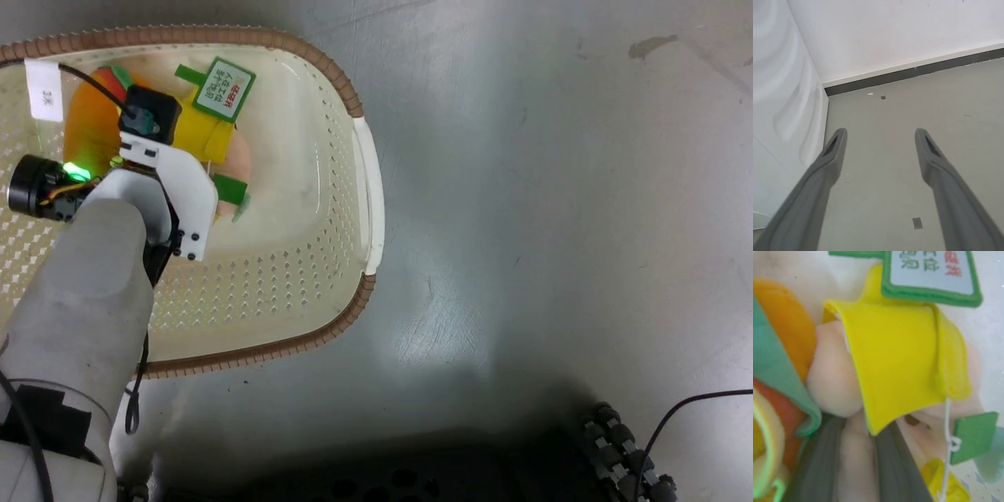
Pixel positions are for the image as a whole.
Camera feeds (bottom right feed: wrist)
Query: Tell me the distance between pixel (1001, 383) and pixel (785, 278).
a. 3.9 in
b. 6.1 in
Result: b
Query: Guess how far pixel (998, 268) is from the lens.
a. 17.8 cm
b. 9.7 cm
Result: b
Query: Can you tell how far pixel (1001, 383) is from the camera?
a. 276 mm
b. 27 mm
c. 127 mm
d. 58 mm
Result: c
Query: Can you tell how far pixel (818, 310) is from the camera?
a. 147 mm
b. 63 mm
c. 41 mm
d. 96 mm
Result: d
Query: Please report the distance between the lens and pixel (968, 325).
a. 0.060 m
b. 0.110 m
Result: b
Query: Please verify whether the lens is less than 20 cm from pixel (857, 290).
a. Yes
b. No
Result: a
